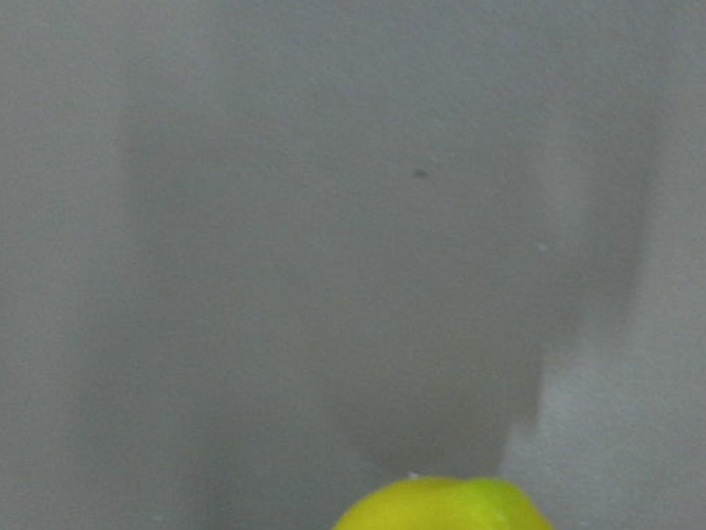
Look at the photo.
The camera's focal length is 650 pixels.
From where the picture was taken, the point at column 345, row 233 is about 0.19 m away.
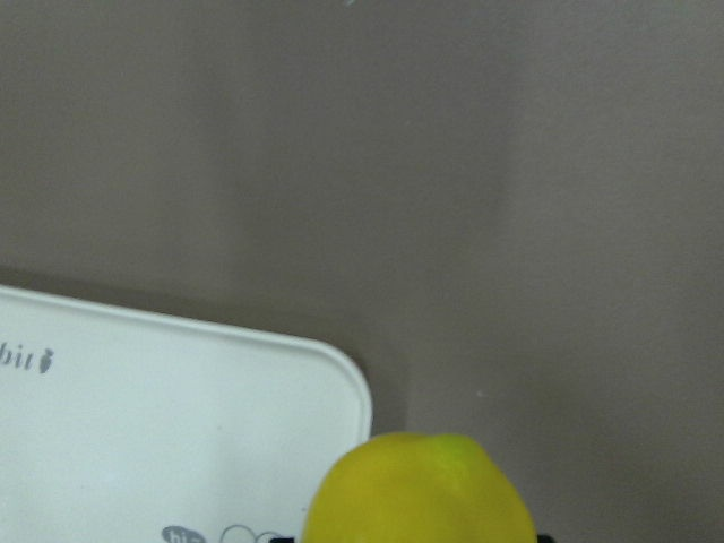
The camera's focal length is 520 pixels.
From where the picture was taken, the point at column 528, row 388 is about 0.26 m away.
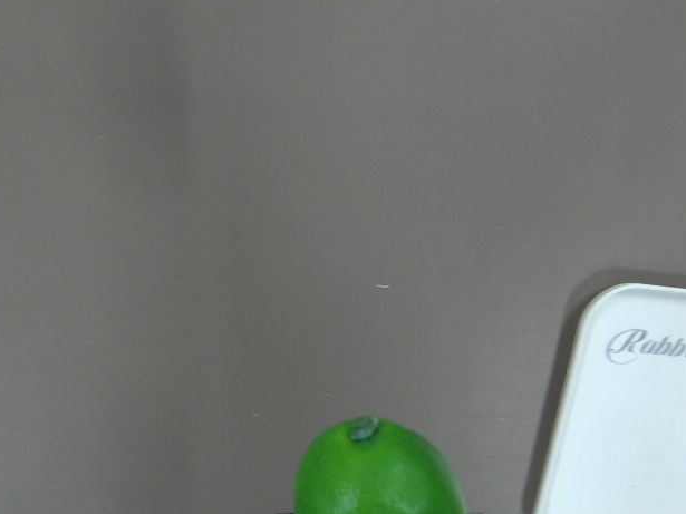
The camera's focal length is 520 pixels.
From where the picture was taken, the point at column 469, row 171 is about 0.35 m away.
